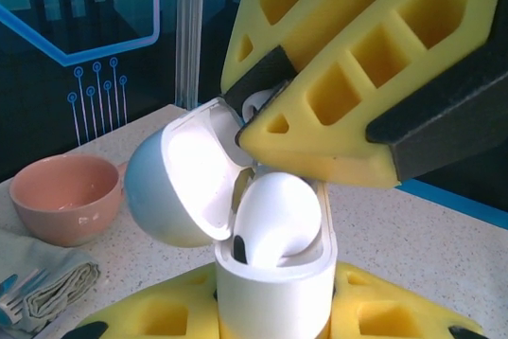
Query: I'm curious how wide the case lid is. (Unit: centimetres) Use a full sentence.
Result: The case lid is approximately 3.0cm in width.
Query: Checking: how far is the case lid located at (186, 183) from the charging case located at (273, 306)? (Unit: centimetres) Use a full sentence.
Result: Measured point to point, the case lid and the charging case are 2.7cm apart.
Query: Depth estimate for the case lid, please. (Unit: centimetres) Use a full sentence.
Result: Along the camera's viewing axis, the case lid is 6.9cm out.
